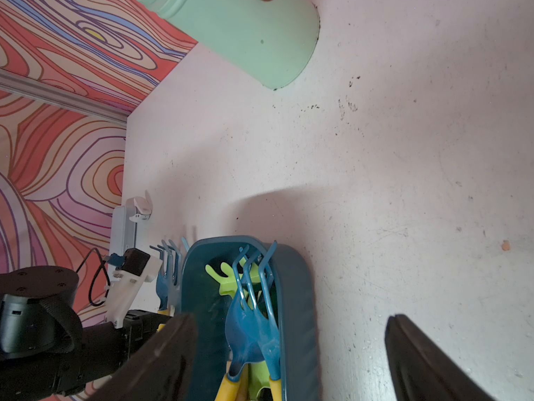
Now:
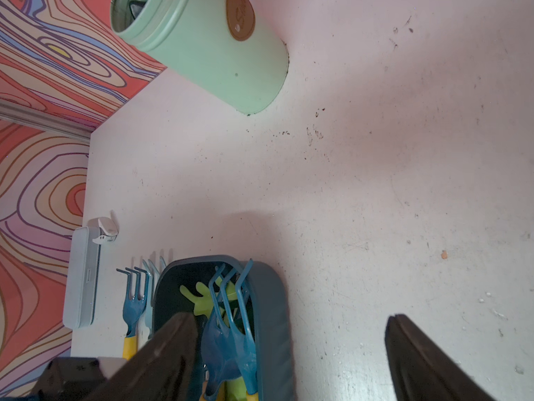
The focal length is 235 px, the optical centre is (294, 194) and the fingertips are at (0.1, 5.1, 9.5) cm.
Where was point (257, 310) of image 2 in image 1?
[281, 295]
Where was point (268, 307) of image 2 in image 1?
[293, 293]
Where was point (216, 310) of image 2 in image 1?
[239, 292]
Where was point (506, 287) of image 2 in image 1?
out of view
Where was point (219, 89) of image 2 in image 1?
[244, 60]
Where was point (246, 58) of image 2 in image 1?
[273, 21]
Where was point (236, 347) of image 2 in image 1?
[259, 331]
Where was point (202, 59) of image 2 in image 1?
[225, 24]
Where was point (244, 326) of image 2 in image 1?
[268, 310]
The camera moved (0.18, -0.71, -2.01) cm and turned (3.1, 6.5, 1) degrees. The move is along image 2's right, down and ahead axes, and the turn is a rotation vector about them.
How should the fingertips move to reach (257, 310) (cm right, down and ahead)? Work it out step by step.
Match in image 1: (281, 295)
Lens distortion: small
Corrected for the turn = (281, 295) rotated by (-3.1, -6.5, -1) degrees = (255, 312)
Shift in x = 255 - 257 = -2 px, too small to triangulate
Depth by eye: about 20.3 cm
Right of the camera: about -3.2 cm
Down from the camera: about 9.3 cm
Offset = (right, down, depth) - fingertips = (-3.2, 9.3, 20.3) - (0.1, 5.1, 9.5) = (-3.3, 4.2, 10.8) cm
Between the fingers? no
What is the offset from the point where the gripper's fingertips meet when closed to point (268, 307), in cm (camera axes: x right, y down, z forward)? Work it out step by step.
Match in image 1: (293, 293)
Lens distortion: small
Corrected for the turn = (293, 293) rotated by (-3.1, -6.5, -1) degrees = (268, 309)
Shift in y = 309 - 307 = 2 px, too small to triangulate
Depth by eye: about 21.8 cm
Right of the camera: about -2.4 cm
Down from the camera: about 9.8 cm
Offset = (right, down, depth) - fingertips = (-2.4, 9.8, 21.8) - (0.1, 5.1, 9.5) = (-2.5, 4.7, 12.3) cm
Between the fingers? no
